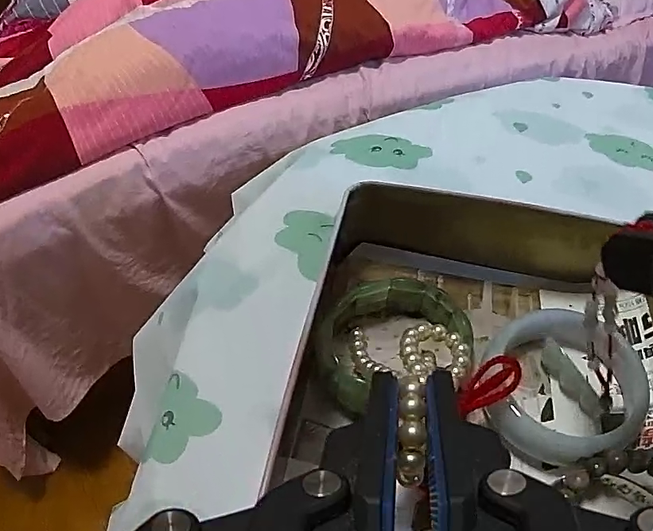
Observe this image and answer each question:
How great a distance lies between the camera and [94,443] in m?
0.842

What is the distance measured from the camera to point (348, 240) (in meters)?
0.232

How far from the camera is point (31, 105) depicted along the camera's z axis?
604 mm

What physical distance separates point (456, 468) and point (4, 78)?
104.1cm

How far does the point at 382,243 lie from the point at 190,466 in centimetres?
13.6

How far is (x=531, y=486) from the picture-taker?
74mm

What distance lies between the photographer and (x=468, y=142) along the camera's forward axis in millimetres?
326

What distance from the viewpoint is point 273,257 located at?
9.75 inches

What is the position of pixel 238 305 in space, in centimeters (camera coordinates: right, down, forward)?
(-4.2, 1.8, 22.7)

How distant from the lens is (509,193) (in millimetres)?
287

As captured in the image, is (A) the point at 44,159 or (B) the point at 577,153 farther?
(A) the point at 44,159

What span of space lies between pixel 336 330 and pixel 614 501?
131mm

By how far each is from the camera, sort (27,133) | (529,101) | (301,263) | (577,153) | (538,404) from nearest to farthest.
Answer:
(538,404)
(301,263)
(577,153)
(529,101)
(27,133)

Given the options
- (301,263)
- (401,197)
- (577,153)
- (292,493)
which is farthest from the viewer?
(577,153)

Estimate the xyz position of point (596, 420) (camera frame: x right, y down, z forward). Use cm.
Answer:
(10.8, 6.5, 17.1)

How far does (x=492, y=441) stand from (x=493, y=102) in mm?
338

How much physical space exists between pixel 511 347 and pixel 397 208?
0.081 metres

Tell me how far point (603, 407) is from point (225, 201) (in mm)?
612

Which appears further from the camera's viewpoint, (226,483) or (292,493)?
(226,483)

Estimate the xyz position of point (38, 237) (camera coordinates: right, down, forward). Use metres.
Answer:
(-0.399, -0.036, 0.589)

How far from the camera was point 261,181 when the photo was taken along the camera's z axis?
35.4 centimetres

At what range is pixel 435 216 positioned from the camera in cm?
22.1

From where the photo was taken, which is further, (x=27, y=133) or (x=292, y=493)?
(x=27, y=133)
